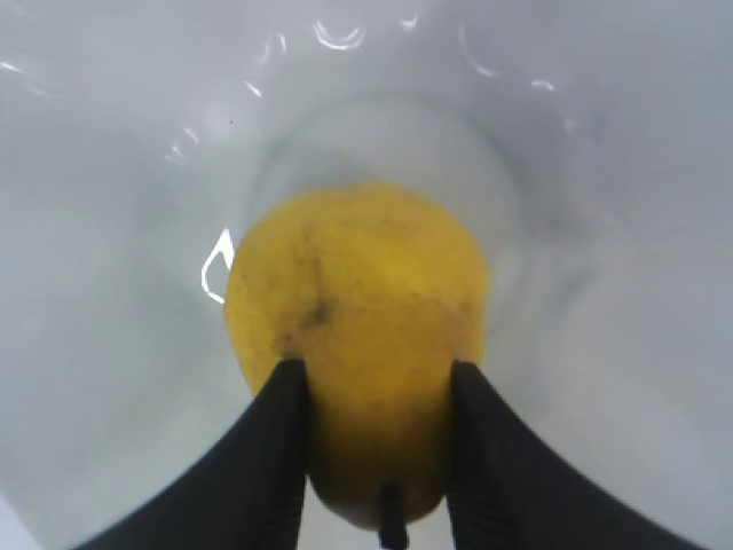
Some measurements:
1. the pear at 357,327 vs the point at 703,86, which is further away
The point at 703,86 is further away.
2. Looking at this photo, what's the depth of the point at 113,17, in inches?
Maybe 5.4in.
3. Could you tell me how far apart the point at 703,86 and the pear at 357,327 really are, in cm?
About 10.8cm.
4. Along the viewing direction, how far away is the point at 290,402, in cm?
The depth is 9.7cm.
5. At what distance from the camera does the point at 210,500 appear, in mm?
71mm.
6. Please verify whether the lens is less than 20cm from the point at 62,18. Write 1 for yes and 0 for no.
1
